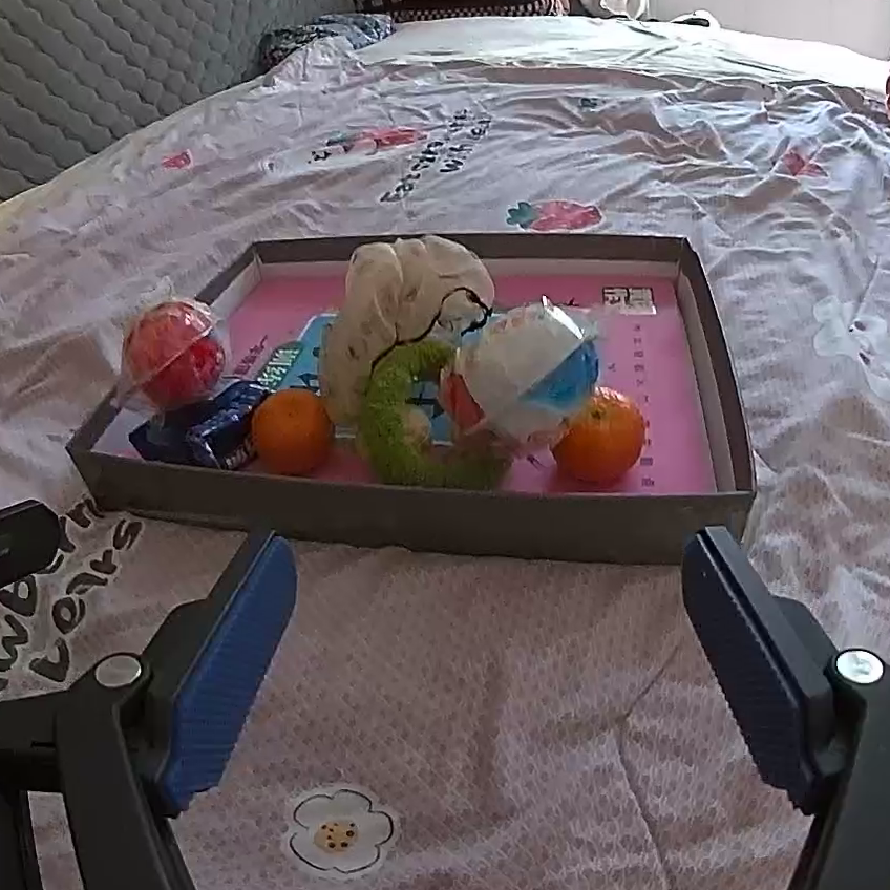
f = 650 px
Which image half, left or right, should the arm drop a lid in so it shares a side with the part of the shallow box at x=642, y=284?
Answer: Right.
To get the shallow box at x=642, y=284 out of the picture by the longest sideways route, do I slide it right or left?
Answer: Left.
